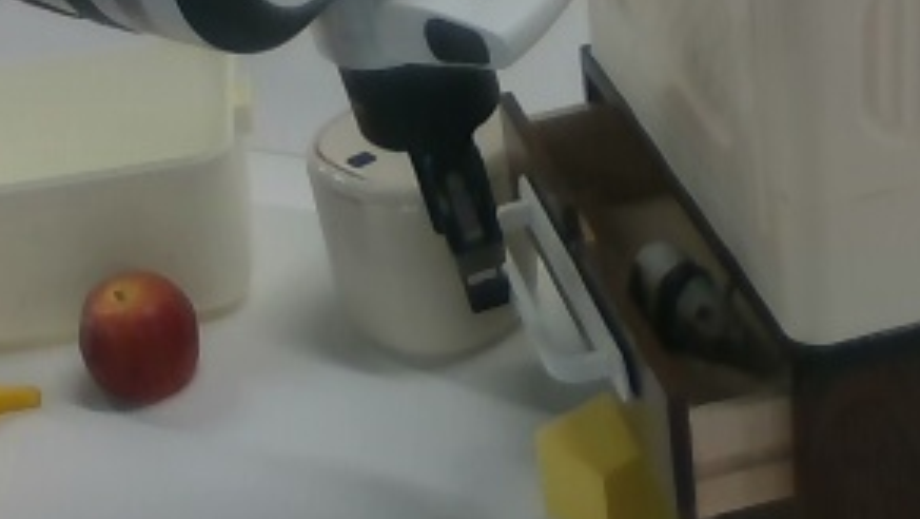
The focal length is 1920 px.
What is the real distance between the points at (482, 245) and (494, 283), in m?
0.074
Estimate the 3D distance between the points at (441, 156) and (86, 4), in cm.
19.2
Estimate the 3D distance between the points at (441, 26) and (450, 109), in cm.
6.4
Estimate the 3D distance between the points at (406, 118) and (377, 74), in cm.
2.5
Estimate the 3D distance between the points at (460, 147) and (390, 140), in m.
0.034
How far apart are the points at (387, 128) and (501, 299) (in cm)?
13.9
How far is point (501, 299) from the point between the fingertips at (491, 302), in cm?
1.7
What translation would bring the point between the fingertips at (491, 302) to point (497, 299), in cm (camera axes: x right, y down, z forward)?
0.3, -0.2, -1.7
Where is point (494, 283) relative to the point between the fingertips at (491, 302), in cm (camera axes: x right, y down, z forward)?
0.1, -1.0, -2.3
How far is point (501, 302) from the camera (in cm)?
102.7
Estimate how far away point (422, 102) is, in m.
0.916
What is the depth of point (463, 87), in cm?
91.9
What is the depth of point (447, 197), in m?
0.945
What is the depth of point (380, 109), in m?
0.923
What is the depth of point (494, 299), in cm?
102.3
